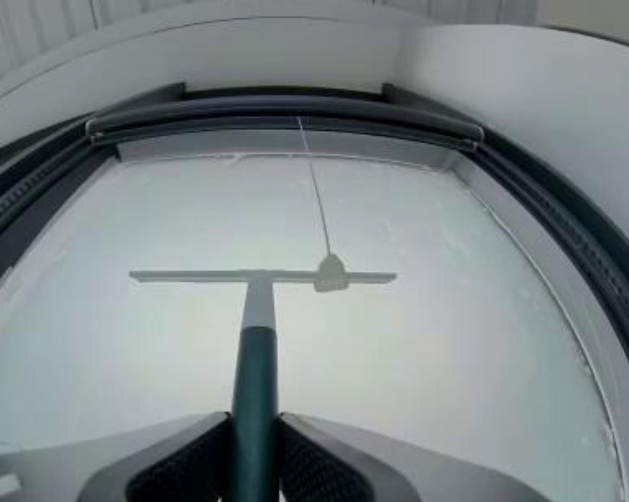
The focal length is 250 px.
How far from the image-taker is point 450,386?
0.585ft

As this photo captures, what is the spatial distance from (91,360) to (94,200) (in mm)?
328

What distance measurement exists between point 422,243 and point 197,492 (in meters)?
0.33

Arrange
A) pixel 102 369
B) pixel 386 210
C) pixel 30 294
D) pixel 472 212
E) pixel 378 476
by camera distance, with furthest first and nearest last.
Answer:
pixel 472 212
pixel 386 210
pixel 30 294
pixel 102 369
pixel 378 476

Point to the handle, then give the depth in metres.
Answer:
[253, 427], 0.082 metres

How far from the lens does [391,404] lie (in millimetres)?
161

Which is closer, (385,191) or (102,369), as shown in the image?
(102,369)

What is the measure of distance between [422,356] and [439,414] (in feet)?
0.16

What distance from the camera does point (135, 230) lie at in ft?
0.91

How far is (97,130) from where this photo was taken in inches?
15.07

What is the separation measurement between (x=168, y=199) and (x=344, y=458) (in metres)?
0.39

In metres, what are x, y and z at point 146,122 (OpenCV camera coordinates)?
(-0.305, -0.266, 0.399)

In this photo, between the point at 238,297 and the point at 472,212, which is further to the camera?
the point at 472,212

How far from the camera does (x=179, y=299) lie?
0.20m

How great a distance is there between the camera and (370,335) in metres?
0.20

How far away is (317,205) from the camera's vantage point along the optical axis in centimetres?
35.8

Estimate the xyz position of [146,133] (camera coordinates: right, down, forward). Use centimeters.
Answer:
(-30.6, -24.3, 40.3)

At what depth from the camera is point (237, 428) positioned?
0.08 metres

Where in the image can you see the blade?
(225, 276)
